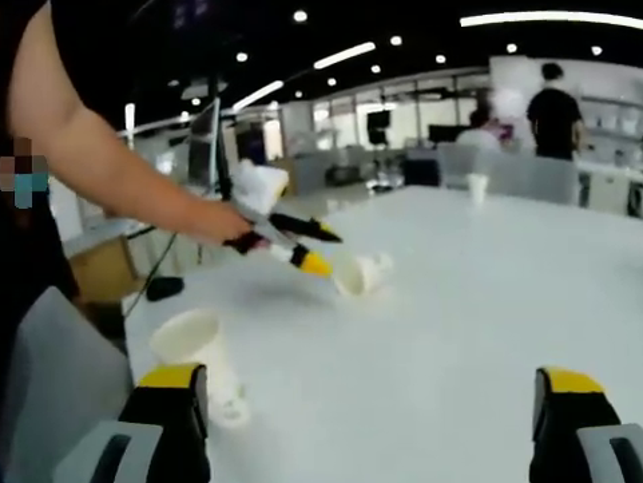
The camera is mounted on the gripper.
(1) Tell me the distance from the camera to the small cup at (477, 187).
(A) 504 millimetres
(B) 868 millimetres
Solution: (B)
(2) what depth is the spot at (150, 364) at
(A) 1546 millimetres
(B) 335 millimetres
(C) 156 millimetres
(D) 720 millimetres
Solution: (B)
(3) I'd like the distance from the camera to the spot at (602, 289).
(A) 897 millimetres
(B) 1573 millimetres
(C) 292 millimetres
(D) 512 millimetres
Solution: (C)
